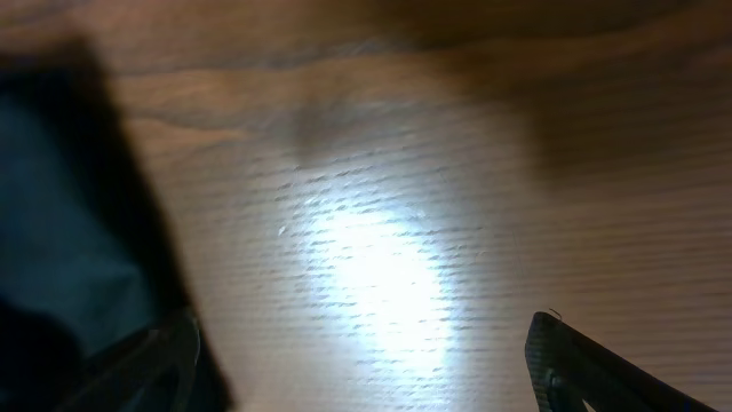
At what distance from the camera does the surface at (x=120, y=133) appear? 5.6 in
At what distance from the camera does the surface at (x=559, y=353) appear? 3.2 in
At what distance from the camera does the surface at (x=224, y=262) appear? 6.2 in
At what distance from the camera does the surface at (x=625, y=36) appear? 4.2 in
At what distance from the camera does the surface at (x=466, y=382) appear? 6.5 in
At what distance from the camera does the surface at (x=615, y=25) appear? 4.1 in
